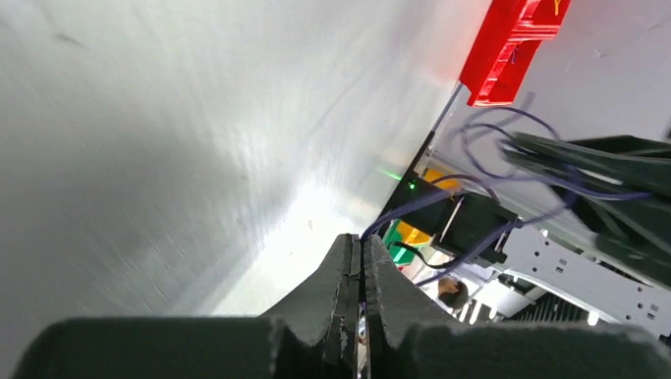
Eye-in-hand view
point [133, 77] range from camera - 54 mm
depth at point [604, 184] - 170 mm
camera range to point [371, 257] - 111 mm
